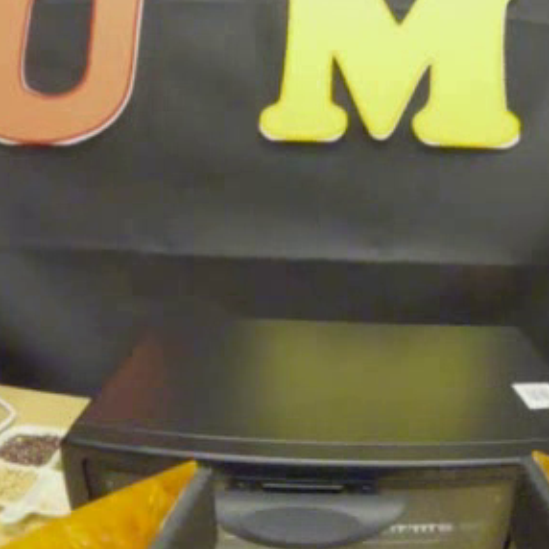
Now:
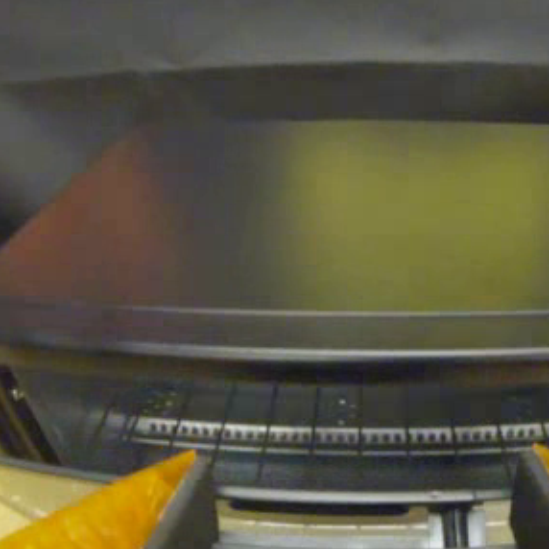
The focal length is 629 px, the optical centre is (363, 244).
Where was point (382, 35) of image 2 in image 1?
[339, 234]
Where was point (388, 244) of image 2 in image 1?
[341, 409]
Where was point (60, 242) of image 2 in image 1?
[138, 397]
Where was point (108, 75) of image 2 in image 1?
[115, 249]
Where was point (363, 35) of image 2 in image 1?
[324, 233]
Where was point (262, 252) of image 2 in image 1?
[267, 411]
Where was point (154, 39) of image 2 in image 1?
[155, 223]
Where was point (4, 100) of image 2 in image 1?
[24, 258]
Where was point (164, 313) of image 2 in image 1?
[217, 443]
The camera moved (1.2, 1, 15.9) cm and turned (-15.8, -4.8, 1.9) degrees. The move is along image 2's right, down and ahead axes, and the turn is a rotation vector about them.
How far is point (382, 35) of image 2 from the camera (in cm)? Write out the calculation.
Same point in image 1: (339, 234)
Lens distortion: too large to triangulate
Estimated depth ≈ 59.4 cm
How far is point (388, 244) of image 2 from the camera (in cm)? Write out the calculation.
Same point in image 1: (341, 409)
Lens distortion: too large to triangulate
Estimated depth ≈ 21.6 cm
